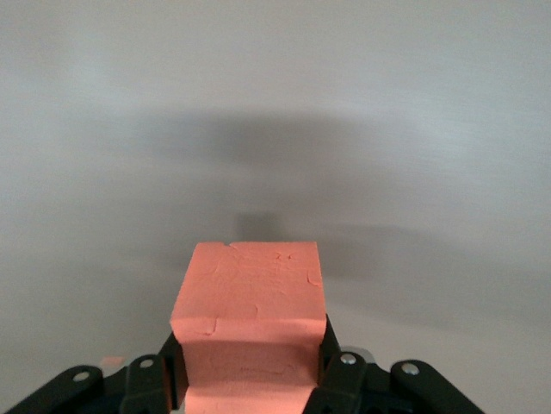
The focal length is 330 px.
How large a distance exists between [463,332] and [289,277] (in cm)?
16.7

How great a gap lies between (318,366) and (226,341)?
0.04 metres

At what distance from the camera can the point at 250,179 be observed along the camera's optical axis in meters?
0.25

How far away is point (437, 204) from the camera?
226 millimetres

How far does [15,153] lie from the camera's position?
0.948 feet

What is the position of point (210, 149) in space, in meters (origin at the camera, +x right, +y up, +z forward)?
(-0.051, 0.044, 0.251)

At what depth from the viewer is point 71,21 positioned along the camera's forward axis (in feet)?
0.82

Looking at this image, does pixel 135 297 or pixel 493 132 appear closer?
pixel 493 132

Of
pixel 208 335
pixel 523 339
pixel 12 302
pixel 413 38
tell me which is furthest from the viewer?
pixel 12 302

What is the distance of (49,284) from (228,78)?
256 millimetres

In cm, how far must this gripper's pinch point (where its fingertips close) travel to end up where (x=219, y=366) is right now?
2.9

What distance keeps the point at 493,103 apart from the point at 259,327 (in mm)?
195

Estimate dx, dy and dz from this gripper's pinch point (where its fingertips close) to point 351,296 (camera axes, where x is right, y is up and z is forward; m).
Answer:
(0.067, -0.007, 0.088)

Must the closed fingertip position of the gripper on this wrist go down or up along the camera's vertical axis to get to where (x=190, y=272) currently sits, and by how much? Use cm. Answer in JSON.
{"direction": "up", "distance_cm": 2.9}

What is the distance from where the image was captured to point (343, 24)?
0.21 meters

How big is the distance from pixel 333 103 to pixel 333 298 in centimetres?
14.4

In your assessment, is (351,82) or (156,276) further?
(156,276)

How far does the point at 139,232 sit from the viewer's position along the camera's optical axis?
0.28 m

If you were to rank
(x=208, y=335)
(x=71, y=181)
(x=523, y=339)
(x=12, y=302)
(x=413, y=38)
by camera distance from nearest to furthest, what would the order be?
(x=208, y=335), (x=413, y=38), (x=523, y=339), (x=71, y=181), (x=12, y=302)

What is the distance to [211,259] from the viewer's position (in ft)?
0.55

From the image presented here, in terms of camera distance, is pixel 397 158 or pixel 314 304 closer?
pixel 314 304

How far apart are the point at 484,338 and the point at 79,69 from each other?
366 millimetres

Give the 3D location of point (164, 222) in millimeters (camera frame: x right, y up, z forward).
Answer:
(-92, -11, 272)

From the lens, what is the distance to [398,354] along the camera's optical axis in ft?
0.83

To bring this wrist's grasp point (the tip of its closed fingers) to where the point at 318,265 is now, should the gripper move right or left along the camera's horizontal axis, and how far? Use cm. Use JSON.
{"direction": "right", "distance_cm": 3.0}

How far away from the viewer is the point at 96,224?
0.29m

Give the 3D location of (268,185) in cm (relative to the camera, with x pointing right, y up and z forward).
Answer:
(-0.7, 1.7, 24.7)
